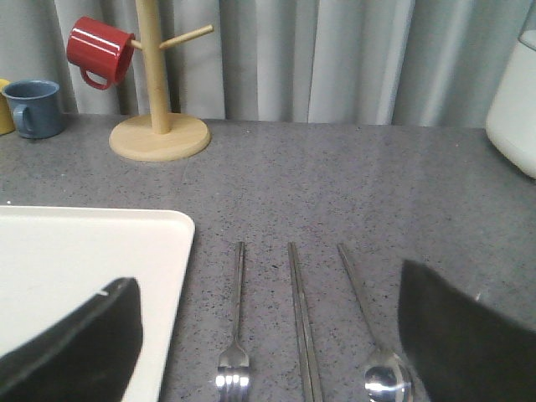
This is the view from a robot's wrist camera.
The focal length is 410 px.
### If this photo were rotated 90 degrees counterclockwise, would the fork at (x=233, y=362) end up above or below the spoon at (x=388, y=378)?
Below

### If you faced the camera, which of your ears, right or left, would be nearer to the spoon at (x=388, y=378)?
Left

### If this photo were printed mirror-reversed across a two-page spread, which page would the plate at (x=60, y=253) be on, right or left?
Right

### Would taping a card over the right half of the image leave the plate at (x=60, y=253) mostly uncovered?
Yes

